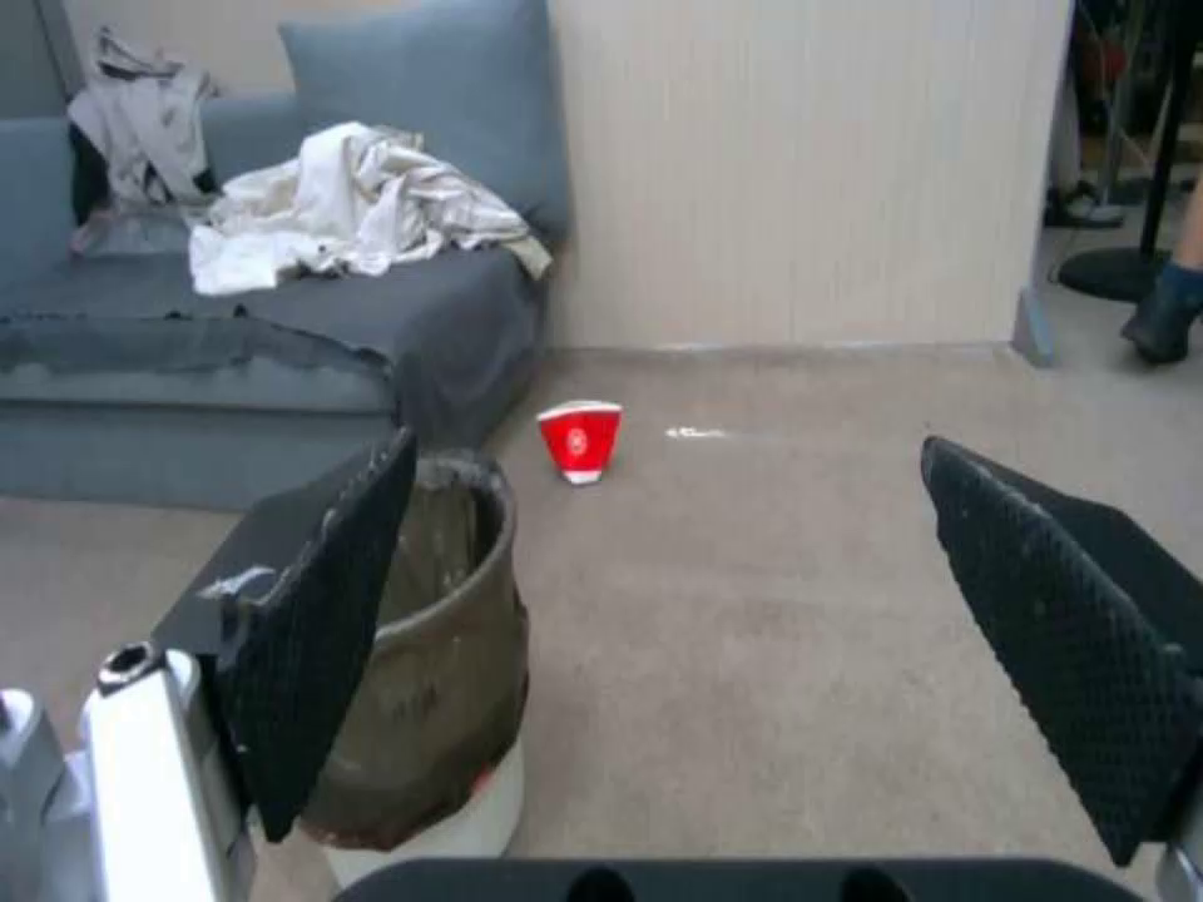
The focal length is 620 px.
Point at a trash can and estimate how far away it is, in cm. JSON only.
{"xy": [427, 743], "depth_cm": 47.3}
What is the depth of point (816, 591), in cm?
84.3
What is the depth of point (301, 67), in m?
1.423
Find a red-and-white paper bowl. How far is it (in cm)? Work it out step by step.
Location: (578, 430)
Endpoints: (546, 443), (614, 443)
Apparent size = 614 - 546 = 68 px
Actual size ≈ 12.3 cm
Distance from the camera = focal length × actual size / apparent size = 620 × 12.3 / 68 = 112.1 cm
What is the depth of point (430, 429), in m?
1.037
